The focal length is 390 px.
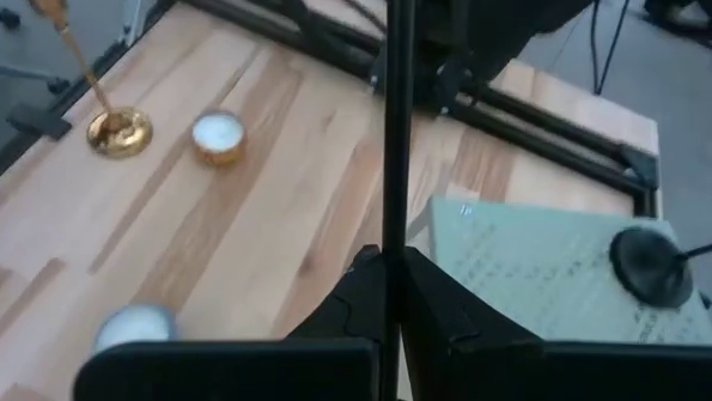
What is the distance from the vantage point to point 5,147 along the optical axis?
0.413 meters

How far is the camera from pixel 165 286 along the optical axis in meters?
0.385

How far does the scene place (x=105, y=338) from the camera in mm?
327

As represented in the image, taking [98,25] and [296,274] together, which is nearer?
[296,274]

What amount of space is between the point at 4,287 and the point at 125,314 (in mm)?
126

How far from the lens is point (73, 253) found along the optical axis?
1.248ft

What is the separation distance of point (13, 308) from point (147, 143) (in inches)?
8.05

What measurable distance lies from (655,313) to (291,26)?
0.545 m

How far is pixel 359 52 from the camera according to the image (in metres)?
0.572

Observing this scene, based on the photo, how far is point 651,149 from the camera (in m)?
0.611

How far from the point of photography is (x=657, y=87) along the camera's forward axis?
2138 mm

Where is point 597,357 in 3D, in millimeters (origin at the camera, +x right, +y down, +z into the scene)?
(21, 14, 34)

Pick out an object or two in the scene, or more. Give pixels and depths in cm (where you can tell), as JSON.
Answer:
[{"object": "black candle holder", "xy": [396, 135], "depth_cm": 9.1}, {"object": "tall gold holder", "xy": [90, 81]}]

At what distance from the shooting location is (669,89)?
2157 mm

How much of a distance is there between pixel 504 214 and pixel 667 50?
2817mm

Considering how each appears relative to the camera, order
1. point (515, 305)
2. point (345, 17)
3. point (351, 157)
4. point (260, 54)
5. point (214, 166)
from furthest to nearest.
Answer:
1. point (345, 17)
2. point (260, 54)
3. point (351, 157)
4. point (214, 166)
5. point (515, 305)

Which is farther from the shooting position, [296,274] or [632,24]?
[632,24]

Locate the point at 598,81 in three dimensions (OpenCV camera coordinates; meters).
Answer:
(1.282, -0.626, 2.034)
